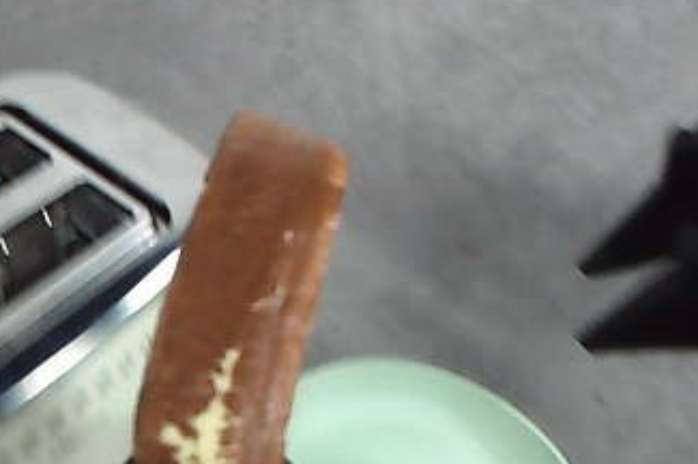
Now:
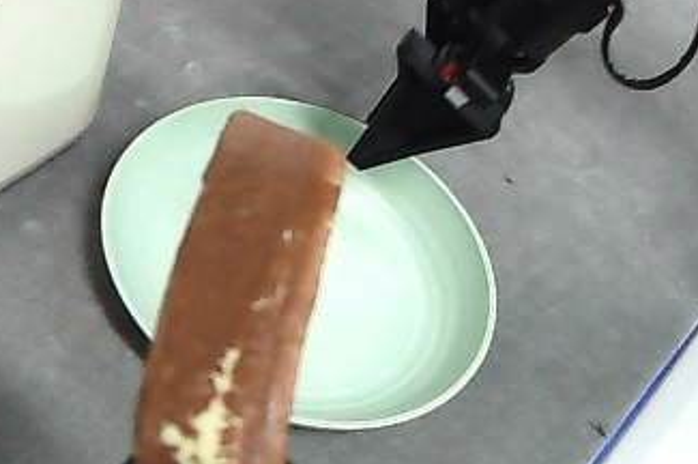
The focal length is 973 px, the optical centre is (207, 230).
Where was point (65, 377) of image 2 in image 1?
out of view
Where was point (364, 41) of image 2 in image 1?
[437, 271]
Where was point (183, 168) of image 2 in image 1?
[287, 445]
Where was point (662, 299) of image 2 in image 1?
out of view
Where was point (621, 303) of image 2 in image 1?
out of view
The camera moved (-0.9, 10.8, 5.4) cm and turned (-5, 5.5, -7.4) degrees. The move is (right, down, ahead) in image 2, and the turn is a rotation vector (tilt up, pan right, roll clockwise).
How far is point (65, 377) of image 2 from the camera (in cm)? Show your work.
In image 1: out of view, so can't triangulate
Estimated depth ≈ 43.2 cm
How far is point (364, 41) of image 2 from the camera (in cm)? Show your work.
In image 1: (437, 271)
Lens distortion: small
With the camera's turn undone = (437, 271) rotated by (5, -5.5, 7.4) degrees = (339, 209)
Parallax in y = 209 - 41 = 168 px
Pixels from centre = 209 - 230 = -21 px
Depth = (focal length × move down - pixels from centre × move ahead) / parallax = (973 × 10.8 - (-21) × 5.4) / 168 = (10508.4 - (-113.4)) / 168 = 10621.8 / 168 = 63.2 cm
